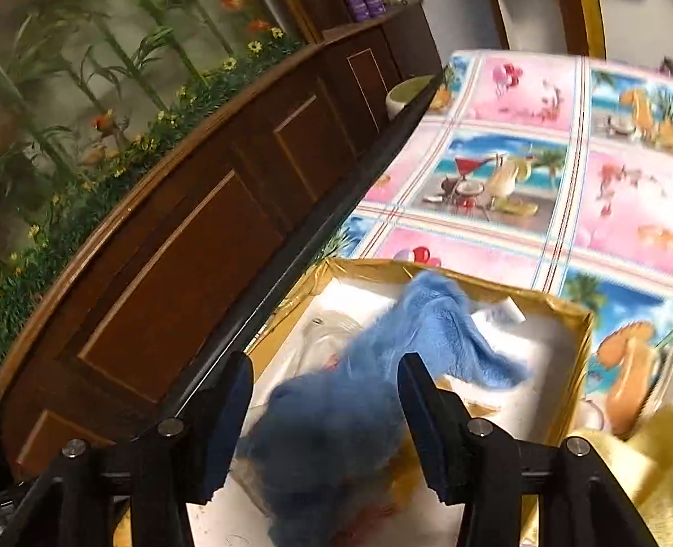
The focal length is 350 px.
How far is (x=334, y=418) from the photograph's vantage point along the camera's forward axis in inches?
5.63

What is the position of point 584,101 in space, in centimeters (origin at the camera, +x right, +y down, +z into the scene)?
(26.9, -18.3, 26.9)

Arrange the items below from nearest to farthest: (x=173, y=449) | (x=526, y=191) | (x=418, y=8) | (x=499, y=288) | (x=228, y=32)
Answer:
1. (x=173, y=449)
2. (x=499, y=288)
3. (x=526, y=191)
4. (x=228, y=32)
5. (x=418, y=8)

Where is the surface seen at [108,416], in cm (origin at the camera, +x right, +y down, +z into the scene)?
(-63.2, 40.4, 75.8)

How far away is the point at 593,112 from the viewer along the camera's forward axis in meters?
0.260

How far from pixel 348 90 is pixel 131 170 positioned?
81.0cm

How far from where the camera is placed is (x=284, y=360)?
0.231 metres

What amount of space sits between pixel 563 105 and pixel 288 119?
2.931ft

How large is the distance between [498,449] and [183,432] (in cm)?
7.5

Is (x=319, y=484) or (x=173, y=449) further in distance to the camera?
(x=319, y=484)

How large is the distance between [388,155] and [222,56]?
0.839 meters

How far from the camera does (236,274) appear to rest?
1.030 m

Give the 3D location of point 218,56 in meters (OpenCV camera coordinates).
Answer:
(-0.352, -0.656, 0.856)

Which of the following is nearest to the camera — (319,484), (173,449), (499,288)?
(173,449)

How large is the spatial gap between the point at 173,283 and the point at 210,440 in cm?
89.2

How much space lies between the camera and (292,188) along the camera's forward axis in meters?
1.113

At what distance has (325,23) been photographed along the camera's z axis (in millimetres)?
1086

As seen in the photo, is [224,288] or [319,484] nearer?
[319,484]

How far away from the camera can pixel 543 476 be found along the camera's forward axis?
0.204ft

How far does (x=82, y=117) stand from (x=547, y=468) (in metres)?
0.986

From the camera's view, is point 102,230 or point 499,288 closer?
point 499,288

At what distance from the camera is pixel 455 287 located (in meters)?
0.180

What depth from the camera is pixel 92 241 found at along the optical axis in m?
0.669
